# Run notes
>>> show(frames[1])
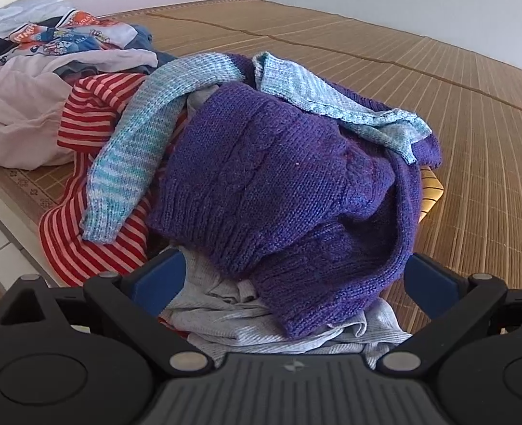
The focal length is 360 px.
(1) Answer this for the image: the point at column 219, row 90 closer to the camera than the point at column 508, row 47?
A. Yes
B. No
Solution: A
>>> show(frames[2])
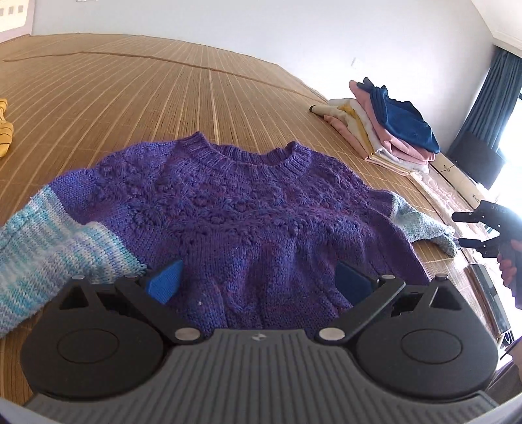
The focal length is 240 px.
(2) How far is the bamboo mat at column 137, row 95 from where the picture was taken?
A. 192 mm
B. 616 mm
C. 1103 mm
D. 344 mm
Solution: D
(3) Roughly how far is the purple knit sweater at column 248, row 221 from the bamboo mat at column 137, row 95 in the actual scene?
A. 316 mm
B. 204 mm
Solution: A
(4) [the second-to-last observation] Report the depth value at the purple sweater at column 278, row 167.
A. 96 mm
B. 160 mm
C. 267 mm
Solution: C
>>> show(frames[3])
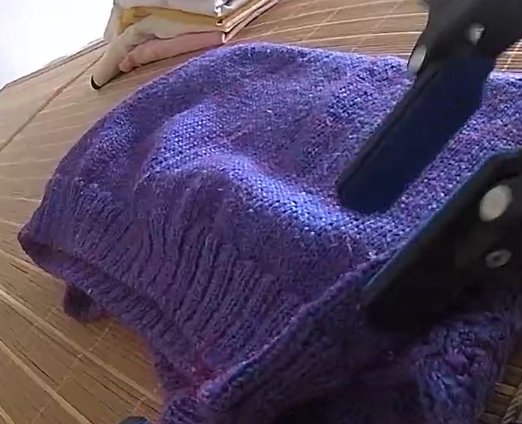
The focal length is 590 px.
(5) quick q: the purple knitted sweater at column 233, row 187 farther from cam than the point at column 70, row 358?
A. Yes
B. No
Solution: B
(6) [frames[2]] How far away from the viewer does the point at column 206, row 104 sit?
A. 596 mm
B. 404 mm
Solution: B
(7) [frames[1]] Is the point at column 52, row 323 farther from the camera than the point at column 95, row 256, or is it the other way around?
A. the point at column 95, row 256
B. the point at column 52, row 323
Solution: A
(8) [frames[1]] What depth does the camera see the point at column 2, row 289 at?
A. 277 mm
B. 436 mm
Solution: A
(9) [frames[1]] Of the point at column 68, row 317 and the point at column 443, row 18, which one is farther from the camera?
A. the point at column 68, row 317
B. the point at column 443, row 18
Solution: B
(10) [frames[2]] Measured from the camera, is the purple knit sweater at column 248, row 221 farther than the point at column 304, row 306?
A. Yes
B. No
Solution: A
